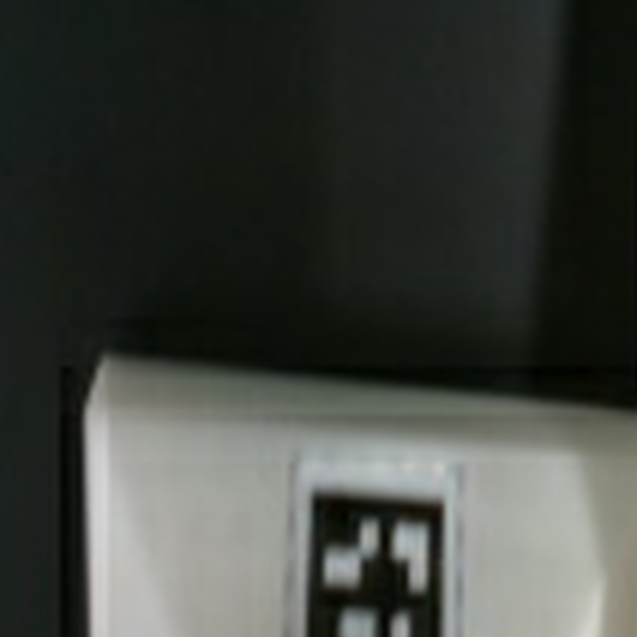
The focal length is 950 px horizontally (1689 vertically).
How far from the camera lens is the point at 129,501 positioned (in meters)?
0.141

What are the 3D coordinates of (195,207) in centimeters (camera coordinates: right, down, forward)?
(-1.8, -0.9, 14.4)

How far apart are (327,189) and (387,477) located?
26 mm

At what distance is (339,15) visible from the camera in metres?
0.137

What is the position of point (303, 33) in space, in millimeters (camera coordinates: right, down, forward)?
(-2, -23, 138)

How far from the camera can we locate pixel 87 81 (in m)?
0.140

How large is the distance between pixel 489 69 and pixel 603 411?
0.121ft

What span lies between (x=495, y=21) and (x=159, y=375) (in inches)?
2.31

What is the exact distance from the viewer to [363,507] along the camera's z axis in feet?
0.461

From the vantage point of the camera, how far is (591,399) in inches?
5.86

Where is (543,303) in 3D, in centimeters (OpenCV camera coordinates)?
(3.5, -0.1, 14.5)

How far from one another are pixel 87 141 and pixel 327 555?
49mm

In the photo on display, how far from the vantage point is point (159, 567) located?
14.0cm

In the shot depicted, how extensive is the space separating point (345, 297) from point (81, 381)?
0.136ft

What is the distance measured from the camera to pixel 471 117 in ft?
0.457

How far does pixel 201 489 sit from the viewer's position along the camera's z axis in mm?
140

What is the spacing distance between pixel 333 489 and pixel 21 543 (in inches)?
2.05

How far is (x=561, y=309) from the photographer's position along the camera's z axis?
0.145m
